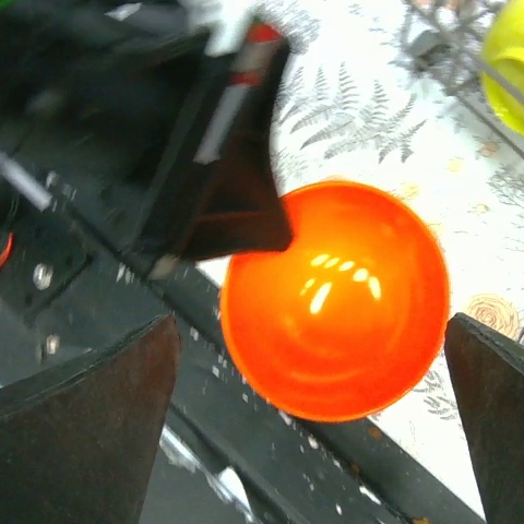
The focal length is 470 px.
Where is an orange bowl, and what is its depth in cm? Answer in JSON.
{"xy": [336, 305], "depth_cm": 25.2}
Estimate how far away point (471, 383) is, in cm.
12.5
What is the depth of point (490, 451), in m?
0.112
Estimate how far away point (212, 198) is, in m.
0.190
